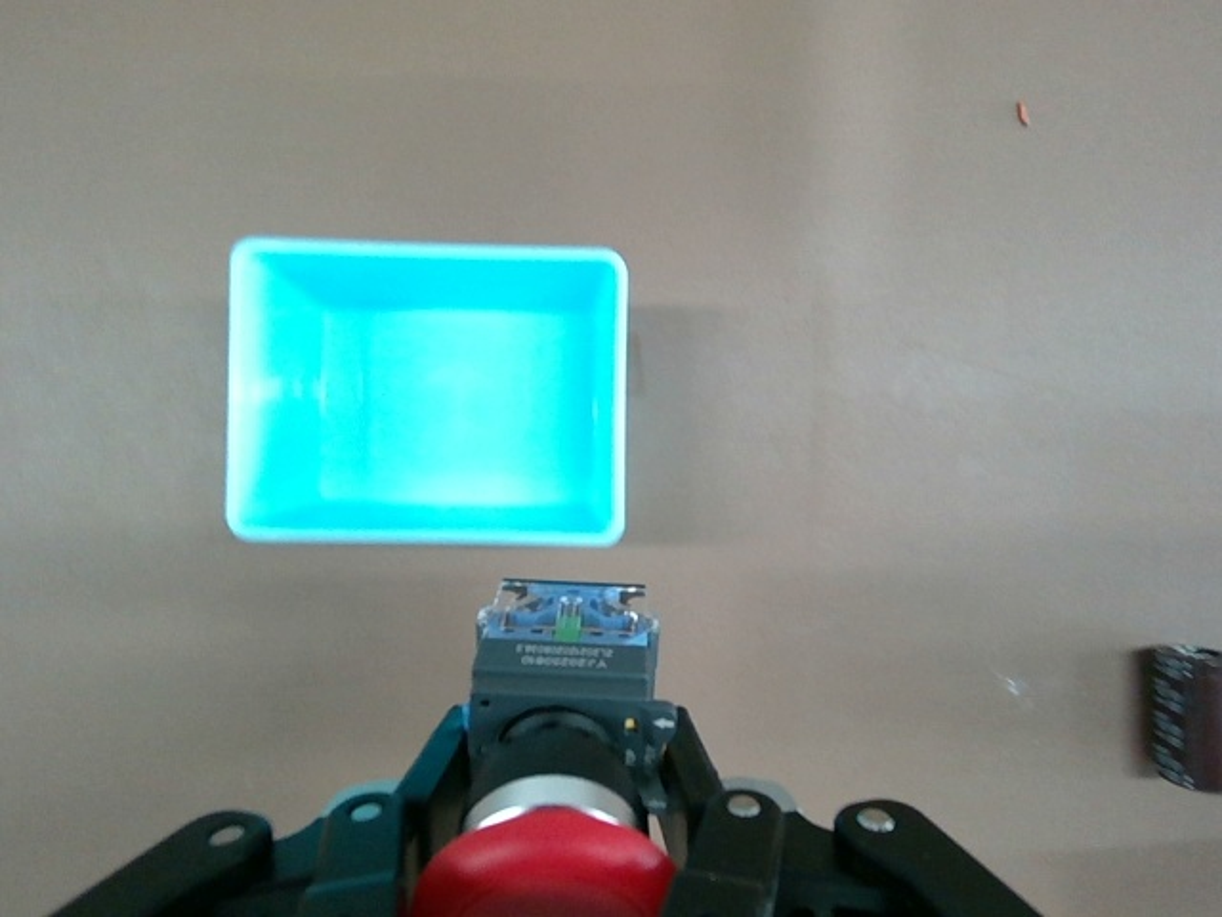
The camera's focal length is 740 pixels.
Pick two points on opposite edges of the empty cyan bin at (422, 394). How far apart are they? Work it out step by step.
Actual size ≈ 14.4 cm
Edge pixels: (228, 389), (626, 395)
Size in pixels = √((626 − 228)² + (395 − 389)²) = 398 px
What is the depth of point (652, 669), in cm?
15.0
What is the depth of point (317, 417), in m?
0.334
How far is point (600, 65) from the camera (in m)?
0.342
